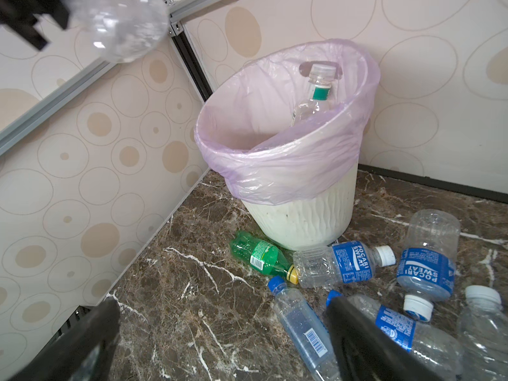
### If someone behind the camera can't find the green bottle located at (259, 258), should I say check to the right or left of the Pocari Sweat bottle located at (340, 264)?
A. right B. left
B

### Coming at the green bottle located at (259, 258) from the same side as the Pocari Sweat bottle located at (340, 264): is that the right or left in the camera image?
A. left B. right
B

